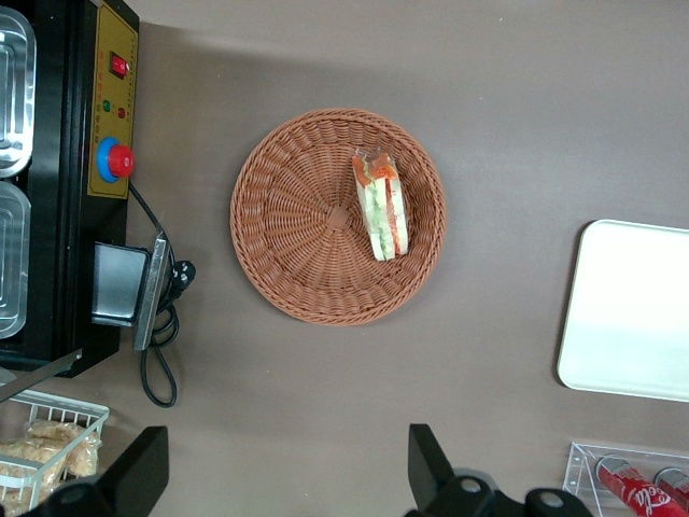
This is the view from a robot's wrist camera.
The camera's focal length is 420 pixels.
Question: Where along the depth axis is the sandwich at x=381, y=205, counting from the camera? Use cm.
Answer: 50.9

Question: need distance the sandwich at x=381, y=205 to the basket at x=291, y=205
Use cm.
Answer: 15.1

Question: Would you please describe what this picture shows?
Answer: A wrapped sandwich sits on a round wicker tray on a grey surface, with a black and gold machine, a white basket of packaged food, a white tray and red cans in a clear container around it.

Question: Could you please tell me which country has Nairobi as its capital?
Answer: Kenya.

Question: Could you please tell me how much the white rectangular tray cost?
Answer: Sorry, the photo can't tell.

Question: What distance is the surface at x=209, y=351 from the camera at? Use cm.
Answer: 62.9

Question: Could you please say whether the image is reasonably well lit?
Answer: Yes, it is evenly lit, with soft shadows.

